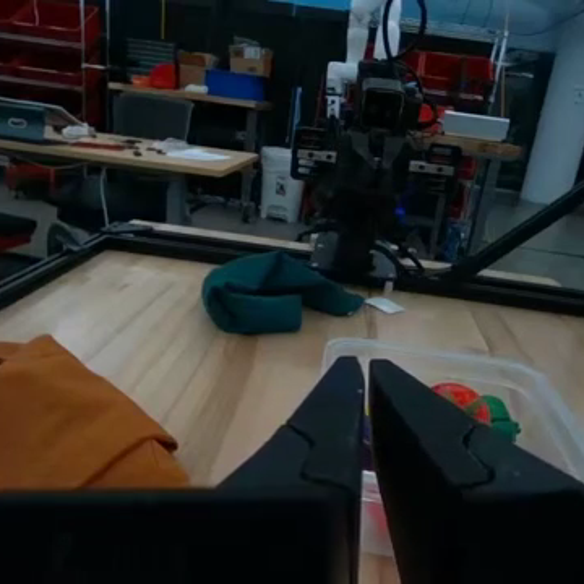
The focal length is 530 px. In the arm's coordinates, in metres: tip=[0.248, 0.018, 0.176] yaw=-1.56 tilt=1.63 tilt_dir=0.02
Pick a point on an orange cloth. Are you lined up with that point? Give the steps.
Orange cloth: pixel (49, 430)
Where the gripper would land, going straight down: below the picture
Error right in the picture ≈ -0.161 m
Error up in the picture ≈ 0.196 m
Picture right, in the arm's axes = (cos(yaw), sin(yaw)) = (cos(-1.56), sin(-1.56)) = (0.011, -1.000)
Picture up, in the arm's axes = (-sin(yaw), cos(yaw)) = (1.000, 0.011)
Move = error right * picture right + error up * picture up = -0.161 * (0.011, -1.000) + 0.196 * (1.000, 0.011) = (0.194, 0.163) m
Goal = tip + move = (0.248, 0.018) + (0.194, 0.163) = (0.442, 0.181) m
Distance to move = sqrt(0.194^2 + 0.163^2) = 0.253 m
Lined up (within 0.02 m)? 0.253 >= 0.02, so no
